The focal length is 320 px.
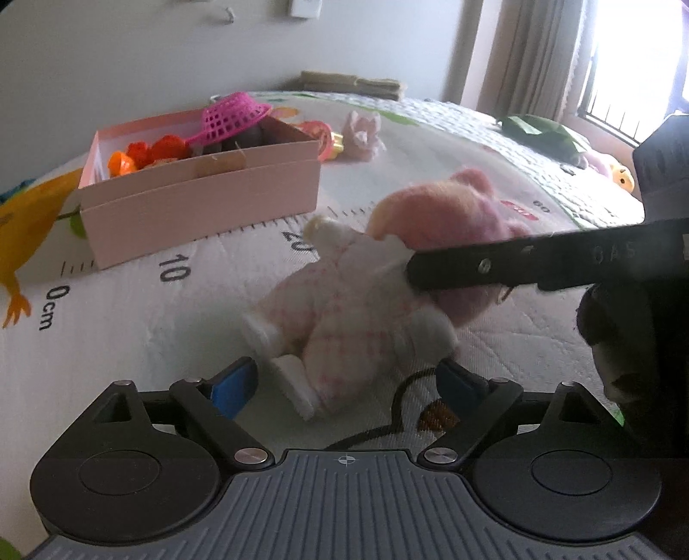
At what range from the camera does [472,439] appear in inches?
2.54

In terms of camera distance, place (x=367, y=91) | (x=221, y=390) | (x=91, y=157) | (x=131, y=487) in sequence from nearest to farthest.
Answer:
(x=131, y=487)
(x=221, y=390)
(x=91, y=157)
(x=367, y=91)

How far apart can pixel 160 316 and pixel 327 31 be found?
136.9cm

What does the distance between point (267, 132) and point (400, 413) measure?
30.1 centimetres

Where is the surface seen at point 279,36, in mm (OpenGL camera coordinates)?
(-251, 946, -946)

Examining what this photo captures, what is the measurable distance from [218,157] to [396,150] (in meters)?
0.334

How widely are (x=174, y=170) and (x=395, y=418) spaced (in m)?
0.207

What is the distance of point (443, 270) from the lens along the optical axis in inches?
5.33

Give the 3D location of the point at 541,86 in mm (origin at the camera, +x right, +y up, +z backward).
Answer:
(1439, 1444, -1704)

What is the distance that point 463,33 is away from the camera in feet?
4.600

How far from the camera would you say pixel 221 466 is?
6.1cm

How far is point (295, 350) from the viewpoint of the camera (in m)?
0.142

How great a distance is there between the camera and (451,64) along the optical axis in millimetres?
1526

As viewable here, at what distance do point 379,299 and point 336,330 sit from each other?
2.4 cm

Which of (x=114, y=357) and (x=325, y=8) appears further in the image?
(x=325, y=8)

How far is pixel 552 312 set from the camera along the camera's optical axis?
22.9cm

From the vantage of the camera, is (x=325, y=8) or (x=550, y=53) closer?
(x=325, y=8)

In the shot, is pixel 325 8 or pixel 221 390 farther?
pixel 325 8

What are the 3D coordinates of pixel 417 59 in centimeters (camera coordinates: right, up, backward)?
(37.8, 118.0, -136.9)

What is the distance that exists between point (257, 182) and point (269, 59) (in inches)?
43.58

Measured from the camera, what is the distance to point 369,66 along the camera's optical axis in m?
1.254

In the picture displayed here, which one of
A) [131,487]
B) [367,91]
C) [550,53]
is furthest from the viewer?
[550,53]

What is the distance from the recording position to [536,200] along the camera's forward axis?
0.448 meters
